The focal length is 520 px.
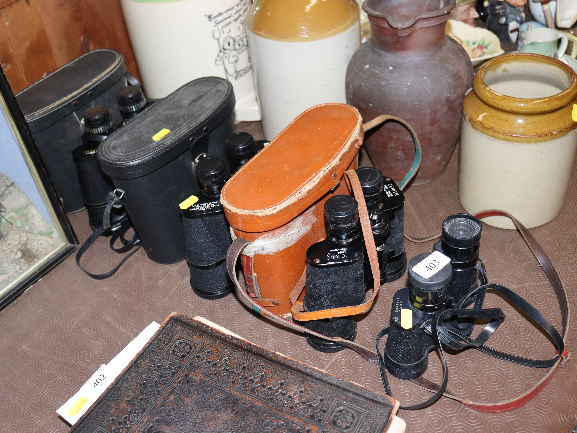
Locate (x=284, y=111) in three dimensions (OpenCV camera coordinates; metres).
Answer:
(-0.01, -0.24, 1.19)

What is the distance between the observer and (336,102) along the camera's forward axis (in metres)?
1.16

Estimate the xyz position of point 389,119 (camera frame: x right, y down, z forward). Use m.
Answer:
(0.19, -0.19, 1.01)

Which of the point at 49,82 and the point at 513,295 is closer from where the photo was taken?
the point at 513,295

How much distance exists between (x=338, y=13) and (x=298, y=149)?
392mm

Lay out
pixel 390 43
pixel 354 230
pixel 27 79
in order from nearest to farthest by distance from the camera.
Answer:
pixel 354 230, pixel 390 43, pixel 27 79

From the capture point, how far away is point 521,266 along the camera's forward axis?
3.27ft

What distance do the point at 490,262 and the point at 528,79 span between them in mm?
362

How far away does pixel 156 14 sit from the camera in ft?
3.89

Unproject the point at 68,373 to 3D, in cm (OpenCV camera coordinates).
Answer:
(-38, 27, 90)

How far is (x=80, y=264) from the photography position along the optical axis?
1091 millimetres

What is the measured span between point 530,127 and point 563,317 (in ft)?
1.06

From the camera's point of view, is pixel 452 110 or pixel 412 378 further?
pixel 452 110

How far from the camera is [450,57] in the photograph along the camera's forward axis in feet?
3.30

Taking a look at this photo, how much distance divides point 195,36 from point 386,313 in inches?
30.2

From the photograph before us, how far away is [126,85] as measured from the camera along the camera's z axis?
1.18 metres

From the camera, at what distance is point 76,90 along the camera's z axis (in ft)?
3.47

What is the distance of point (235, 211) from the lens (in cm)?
77

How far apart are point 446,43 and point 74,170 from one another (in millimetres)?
813

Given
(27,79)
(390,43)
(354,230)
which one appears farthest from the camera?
(27,79)

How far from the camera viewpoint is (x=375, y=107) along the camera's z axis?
1.02m

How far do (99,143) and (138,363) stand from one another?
1.41ft

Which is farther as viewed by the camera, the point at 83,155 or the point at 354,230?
the point at 83,155
